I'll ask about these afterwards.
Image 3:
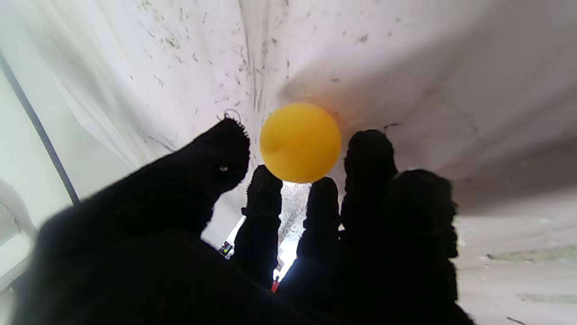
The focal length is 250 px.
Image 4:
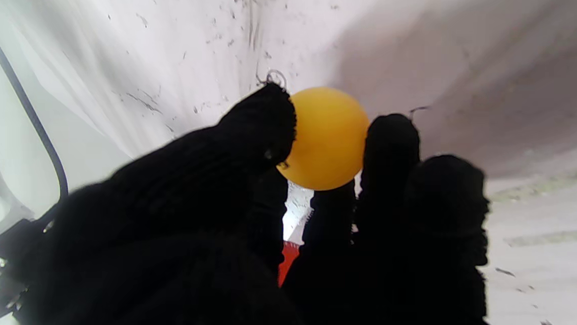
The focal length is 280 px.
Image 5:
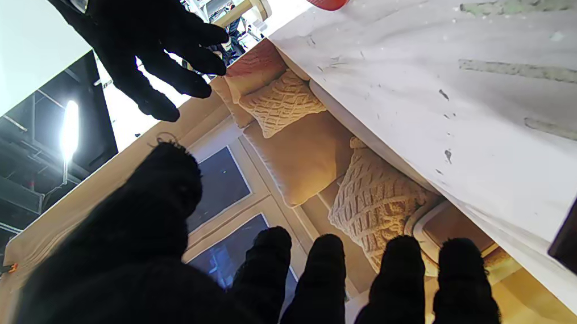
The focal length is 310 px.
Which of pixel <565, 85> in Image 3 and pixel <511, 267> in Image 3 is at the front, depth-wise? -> Pixel <565, 85> in Image 3
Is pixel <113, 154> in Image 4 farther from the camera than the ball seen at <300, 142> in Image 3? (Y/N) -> Y
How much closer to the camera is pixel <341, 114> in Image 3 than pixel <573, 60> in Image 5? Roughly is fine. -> 3 cm
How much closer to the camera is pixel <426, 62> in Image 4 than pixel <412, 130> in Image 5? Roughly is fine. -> 27 cm
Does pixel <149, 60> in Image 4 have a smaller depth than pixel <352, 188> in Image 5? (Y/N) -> Y
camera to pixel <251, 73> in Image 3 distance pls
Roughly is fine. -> 13 cm
